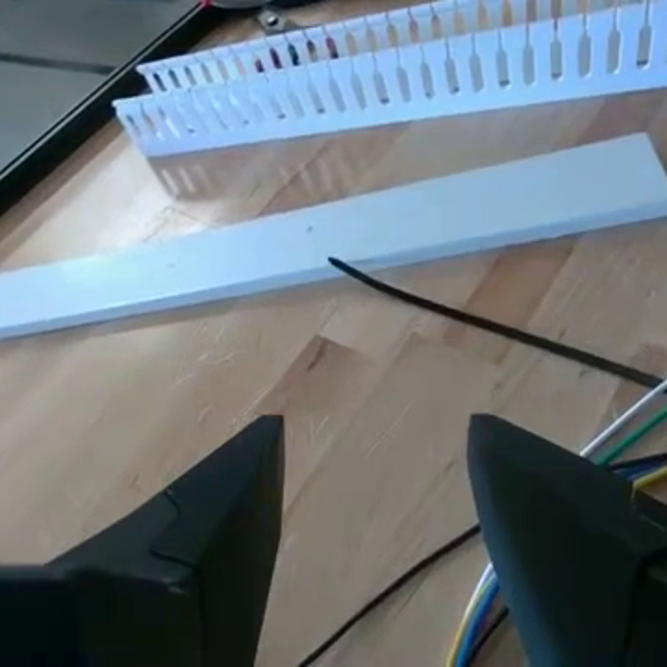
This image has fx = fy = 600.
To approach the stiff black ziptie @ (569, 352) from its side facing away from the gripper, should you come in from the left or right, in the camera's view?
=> right
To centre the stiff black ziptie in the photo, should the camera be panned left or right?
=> right
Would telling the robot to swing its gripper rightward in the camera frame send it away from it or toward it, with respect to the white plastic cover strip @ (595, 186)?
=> toward it
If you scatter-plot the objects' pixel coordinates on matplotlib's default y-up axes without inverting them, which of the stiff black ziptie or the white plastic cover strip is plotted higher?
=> the stiff black ziptie
